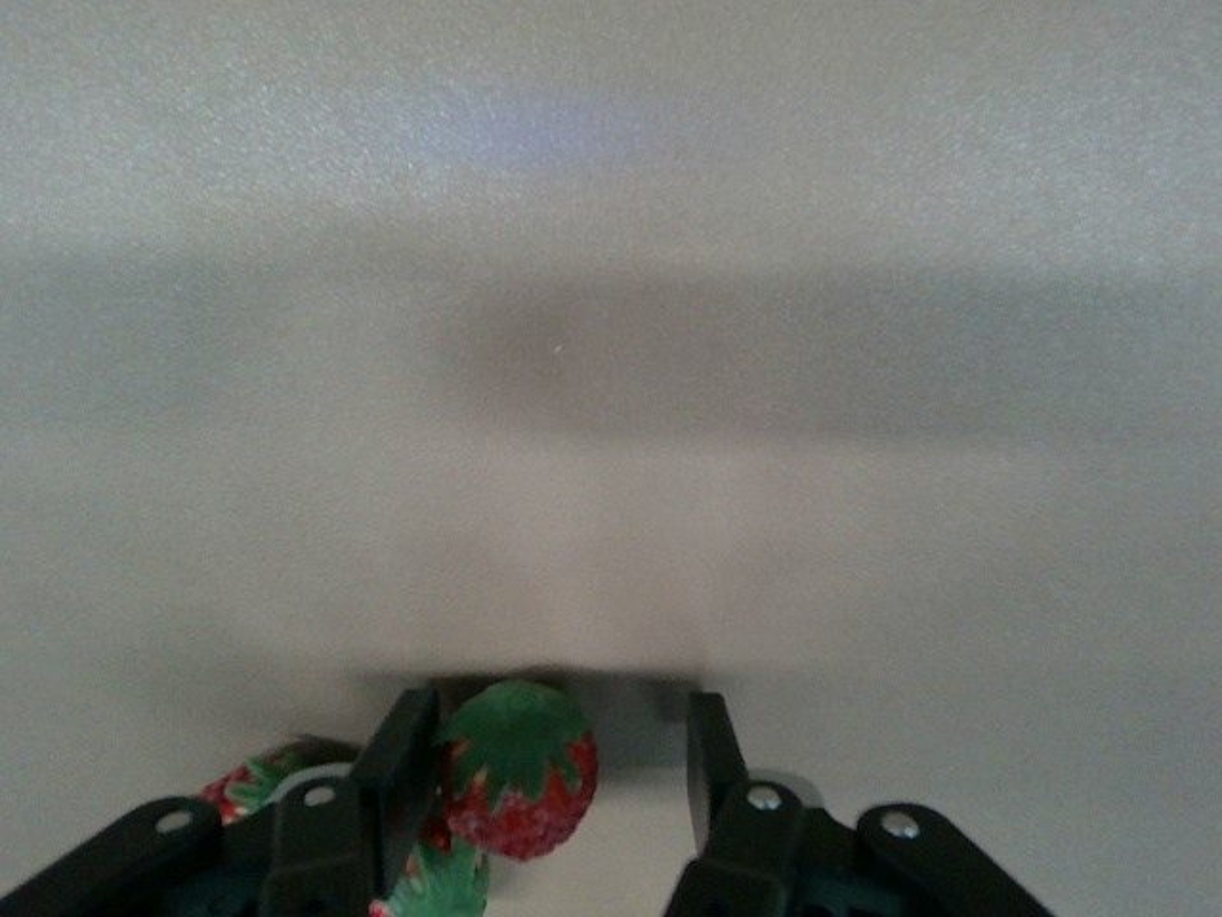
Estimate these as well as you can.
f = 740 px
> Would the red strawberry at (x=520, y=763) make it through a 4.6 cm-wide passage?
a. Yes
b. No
a
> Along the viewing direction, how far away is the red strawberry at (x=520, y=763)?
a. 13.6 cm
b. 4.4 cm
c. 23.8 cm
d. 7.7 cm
a
